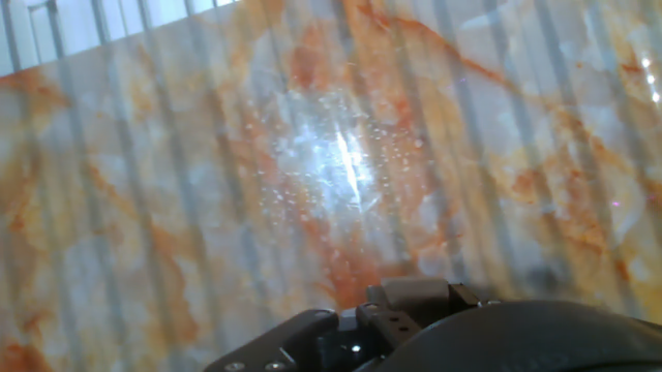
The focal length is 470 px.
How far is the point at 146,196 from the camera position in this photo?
442mm

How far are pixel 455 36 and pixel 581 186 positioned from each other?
0.18 meters

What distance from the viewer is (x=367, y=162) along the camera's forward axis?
1.421 feet

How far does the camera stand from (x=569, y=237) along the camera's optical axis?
41.9cm

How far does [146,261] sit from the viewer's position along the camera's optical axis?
0.44 metres

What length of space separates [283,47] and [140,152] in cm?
16.9

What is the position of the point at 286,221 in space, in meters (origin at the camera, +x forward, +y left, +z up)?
(0.434, 0.048, -0.031)

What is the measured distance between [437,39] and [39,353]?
18.64 inches

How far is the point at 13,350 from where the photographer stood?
0.44 m

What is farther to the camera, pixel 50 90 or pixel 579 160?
pixel 50 90

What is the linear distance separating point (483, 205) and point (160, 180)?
0.30 meters

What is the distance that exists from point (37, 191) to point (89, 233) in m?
0.07

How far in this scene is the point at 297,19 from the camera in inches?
17.53

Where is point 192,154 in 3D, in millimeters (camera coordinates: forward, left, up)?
(442, 136, 32)

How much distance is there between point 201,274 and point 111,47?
0.24 metres

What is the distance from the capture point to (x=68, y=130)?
45.0 cm

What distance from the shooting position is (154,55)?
17.72 inches

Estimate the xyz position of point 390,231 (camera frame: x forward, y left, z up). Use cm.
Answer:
(42.8, -4.9, -4.0)

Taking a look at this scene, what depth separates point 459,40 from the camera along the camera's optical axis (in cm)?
43.6
